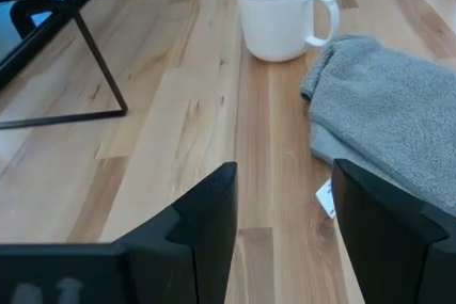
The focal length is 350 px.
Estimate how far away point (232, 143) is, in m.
0.32
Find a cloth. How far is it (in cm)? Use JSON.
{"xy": [408, 123], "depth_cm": 29.2}
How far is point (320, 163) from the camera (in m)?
0.29
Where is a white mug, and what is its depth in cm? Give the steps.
Pixel: (277, 8)
Endpoints: (242, 19), (335, 1)
Apparent size = √((335 − 242)² + (19 − 1)²) = 95 px
Actual size ≈ 10.1 cm
Depth = focal length × actual size / apparent size = 350 × 10.1 / 95 = 37.2 cm
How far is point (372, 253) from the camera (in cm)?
7.8
